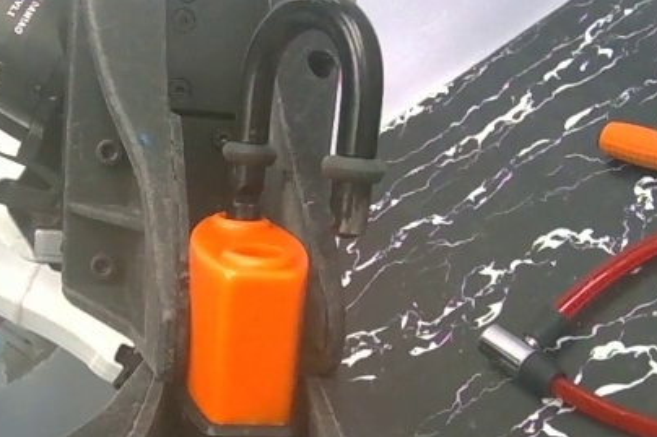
The small orange padlock at <251, 260> has a width of 18 mm.
The camera is separated from the small orange padlock at <251, 260> by 110 mm.
